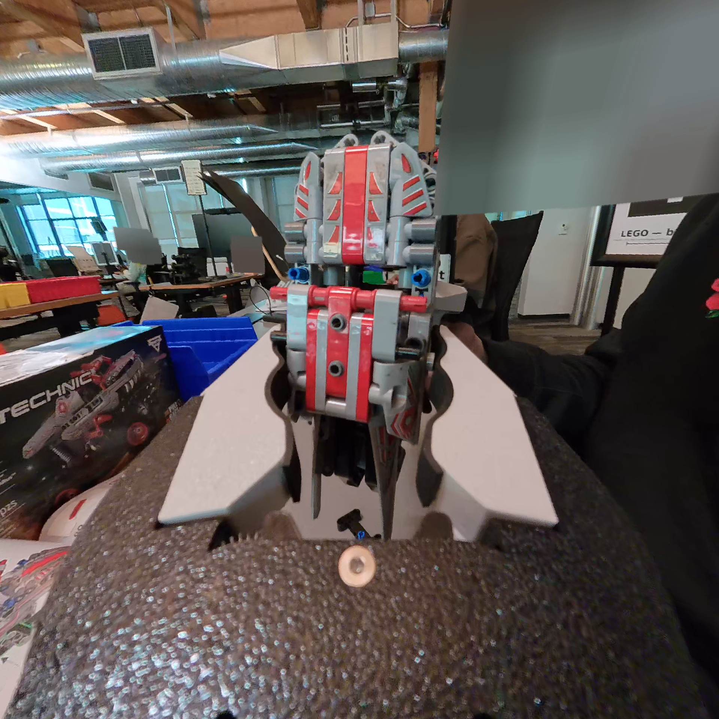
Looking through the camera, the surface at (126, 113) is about 481.0 cm away.
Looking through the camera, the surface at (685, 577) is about 19.6 cm away.
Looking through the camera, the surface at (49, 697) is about 4.0 cm away.
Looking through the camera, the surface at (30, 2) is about 270.7 cm away.
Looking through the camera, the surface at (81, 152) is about 494.9 cm away.
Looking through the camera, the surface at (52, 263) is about 433.0 cm away.
